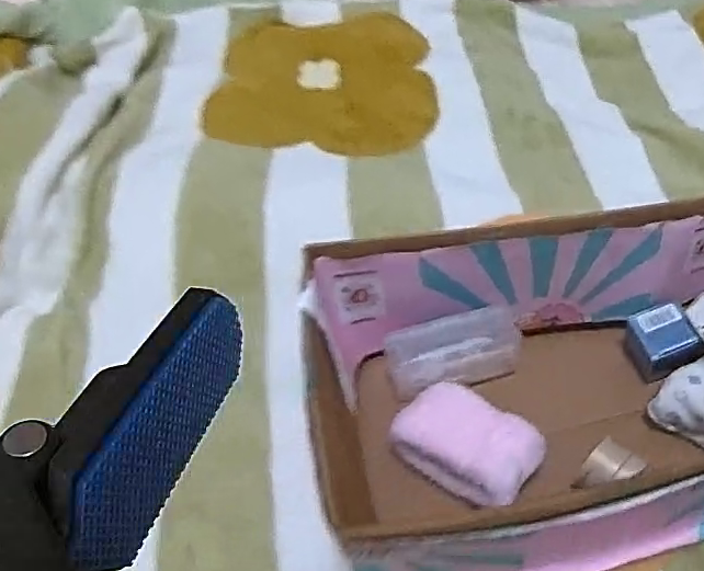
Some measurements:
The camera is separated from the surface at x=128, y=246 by 53.7 cm.
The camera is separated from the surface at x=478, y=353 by 40.1 cm.
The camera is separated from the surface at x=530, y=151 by 58.8 cm.
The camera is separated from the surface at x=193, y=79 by 71.7 cm.
